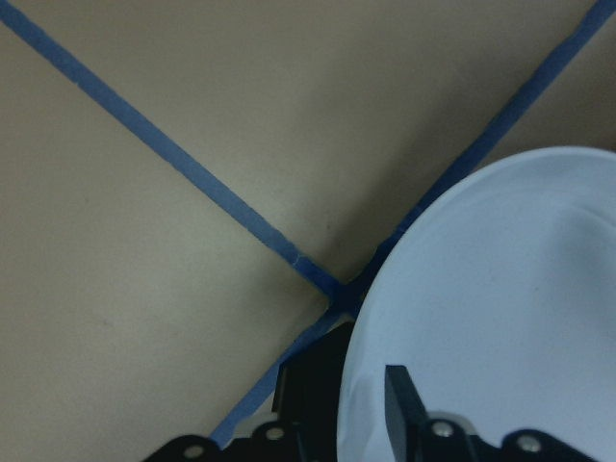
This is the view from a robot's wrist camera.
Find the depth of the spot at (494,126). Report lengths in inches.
Estimated at 8.4 inches.

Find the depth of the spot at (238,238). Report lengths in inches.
Estimated at 8.7 inches.

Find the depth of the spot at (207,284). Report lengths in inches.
Estimated at 8.8 inches.

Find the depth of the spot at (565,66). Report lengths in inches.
Estimated at 8.3 inches.

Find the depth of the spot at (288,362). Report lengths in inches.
Estimated at 8.9 inches.

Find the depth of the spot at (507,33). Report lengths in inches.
Estimated at 8.2 inches.

